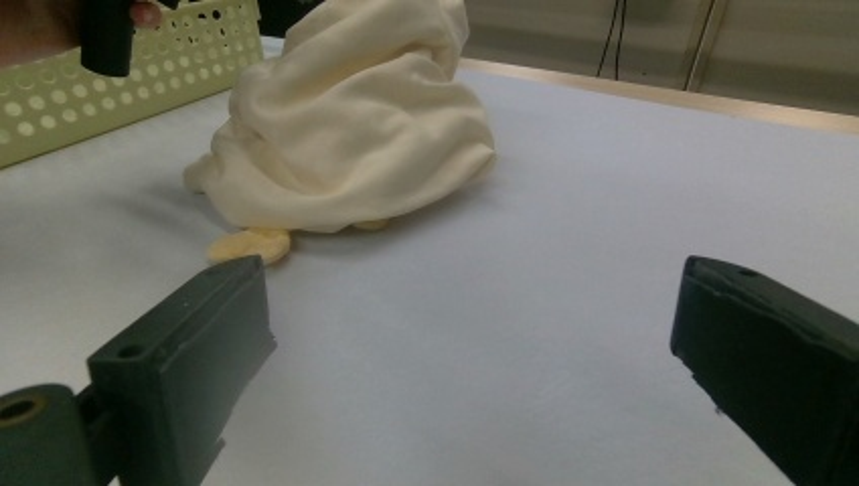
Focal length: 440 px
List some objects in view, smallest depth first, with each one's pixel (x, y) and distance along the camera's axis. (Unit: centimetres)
cream cloth: [361, 116], 23.2 cm
light green plastic basket: [199, 49], 41.0 cm

